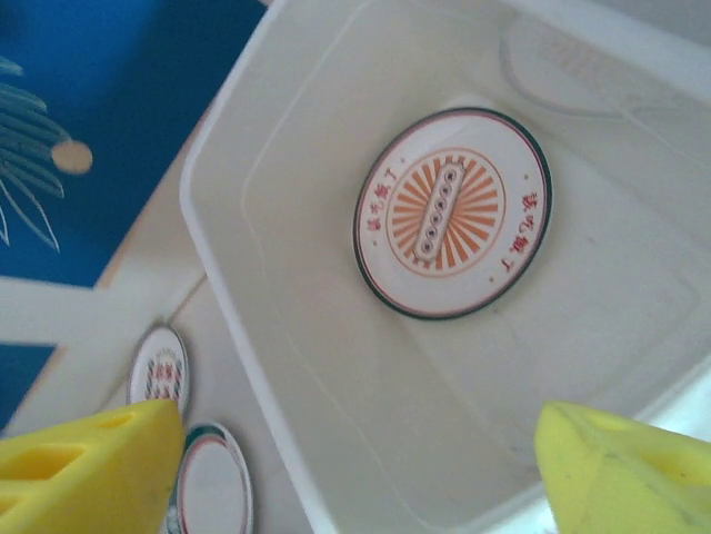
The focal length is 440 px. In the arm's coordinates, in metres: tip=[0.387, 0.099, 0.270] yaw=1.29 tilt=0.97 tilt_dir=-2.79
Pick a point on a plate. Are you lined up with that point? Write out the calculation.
Plate: at (452, 210)
Where the gripper would land, going straight down: (615, 398)
Error right in the picture ≈ -0.102 m
Error up in the picture ≈ 0.151 m
Picture right, in the arm's axes = (cos(yaw), sin(yaw)) = (cos(1.29), sin(1.29)) = (0.277, 0.961)
Picture up, in the arm's axes = (-sin(yaw), cos(yaw)) = (-0.961, 0.277)
Move = error right * picture right + error up * picture up = -0.102 * (0.277, 0.961) + 0.151 * (-0.961, 0.277) = (-0.173, -0.056) m
New position = tip + move = (0.387, 0.099) + (-0.173, -0.056) = (0.214, 0.043) m
Distance to move = sqrt((-0.173)^2 + (-0.056)^2) = 0.182 m
Lined up (within 0.02 m)? 0.182 >= 0.02, so no
